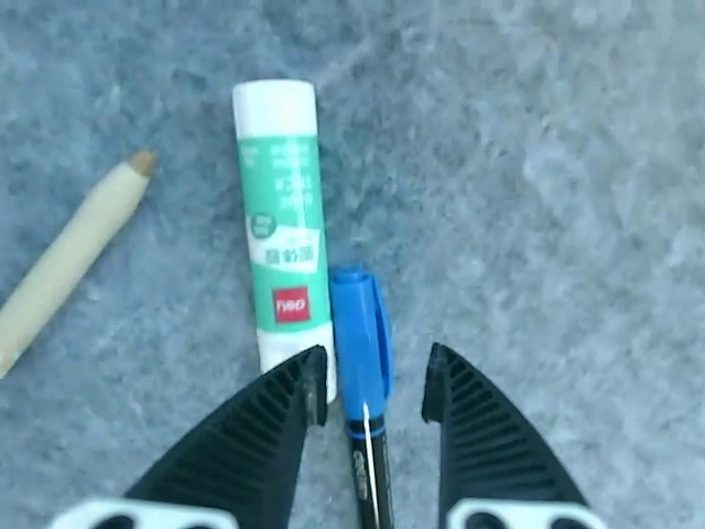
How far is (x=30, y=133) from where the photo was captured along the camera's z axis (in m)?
0.131

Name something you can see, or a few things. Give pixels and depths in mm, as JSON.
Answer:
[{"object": "blue pen", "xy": [361, 331], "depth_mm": 130}, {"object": "green-and-white glue stick", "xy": [282, 243], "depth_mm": 118}]

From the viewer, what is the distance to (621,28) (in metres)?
0.125

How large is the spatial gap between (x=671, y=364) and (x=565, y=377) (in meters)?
0.030

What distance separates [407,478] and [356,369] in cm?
4.3

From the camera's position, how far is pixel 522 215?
0.439 ft

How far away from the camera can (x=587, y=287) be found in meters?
0.138

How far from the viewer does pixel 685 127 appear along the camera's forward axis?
5.09 inches

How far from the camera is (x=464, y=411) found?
0.101 metres

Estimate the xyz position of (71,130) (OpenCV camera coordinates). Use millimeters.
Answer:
(-77, -35, 130)

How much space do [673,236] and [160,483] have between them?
136 mm

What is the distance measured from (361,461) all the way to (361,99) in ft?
0.320

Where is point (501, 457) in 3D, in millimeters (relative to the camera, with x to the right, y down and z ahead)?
(24, 34, 88)

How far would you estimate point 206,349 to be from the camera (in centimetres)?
14.2

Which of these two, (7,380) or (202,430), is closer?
(202,430)

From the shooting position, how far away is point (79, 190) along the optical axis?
13.3cm

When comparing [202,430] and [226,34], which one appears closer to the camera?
[202,430]

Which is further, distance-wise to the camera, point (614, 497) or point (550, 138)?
point (614, 497)
